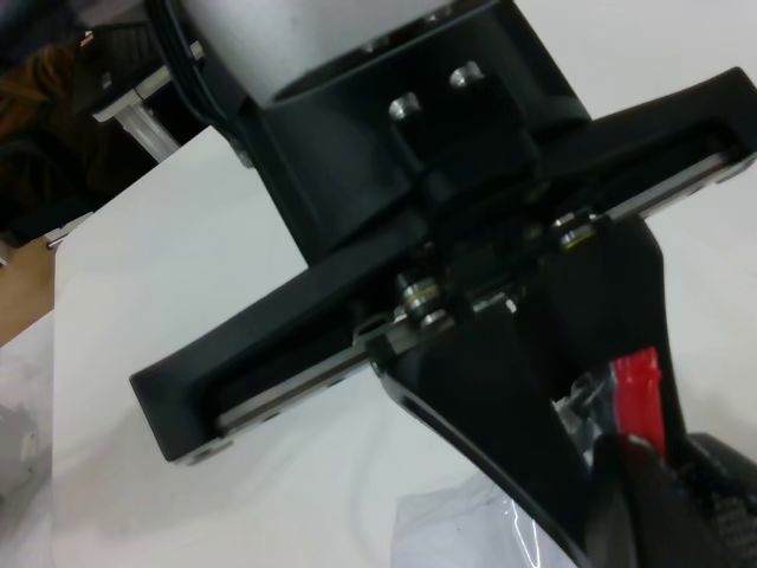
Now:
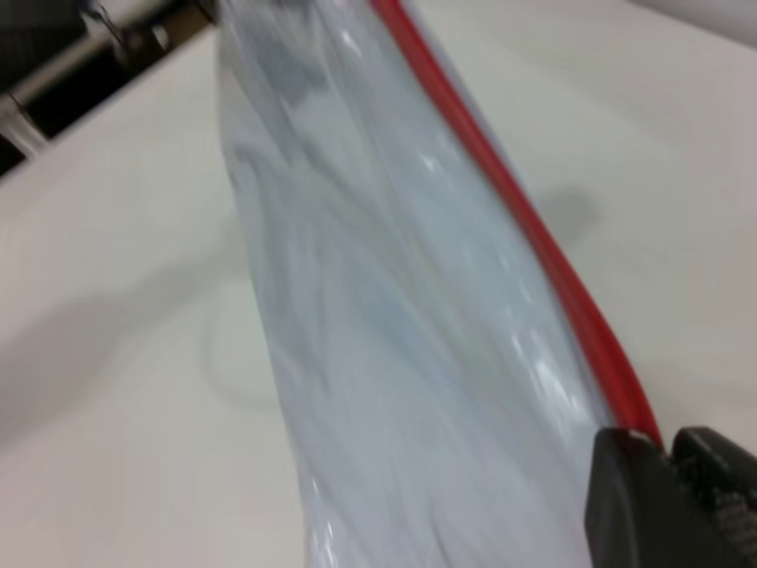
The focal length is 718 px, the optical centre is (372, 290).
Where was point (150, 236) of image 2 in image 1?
hidden
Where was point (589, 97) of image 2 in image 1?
out of view
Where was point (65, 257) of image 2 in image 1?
[221, 283]
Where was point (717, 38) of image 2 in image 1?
out of view
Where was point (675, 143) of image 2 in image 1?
out of view
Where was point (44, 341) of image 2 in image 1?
hidden
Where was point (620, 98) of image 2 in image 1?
out of view
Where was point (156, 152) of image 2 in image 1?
hidden
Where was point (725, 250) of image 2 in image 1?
out of view
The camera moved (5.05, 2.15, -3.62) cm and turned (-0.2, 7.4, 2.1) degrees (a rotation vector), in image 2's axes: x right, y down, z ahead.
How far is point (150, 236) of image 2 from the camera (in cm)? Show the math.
Match in image 1: hidden, so can't triangulate
Estimated depth ≈ 47.4 cm
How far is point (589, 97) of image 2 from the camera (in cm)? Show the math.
Match in image 1: out of view, so can't triangulate
Estimated depth ≈ 37.2 cm
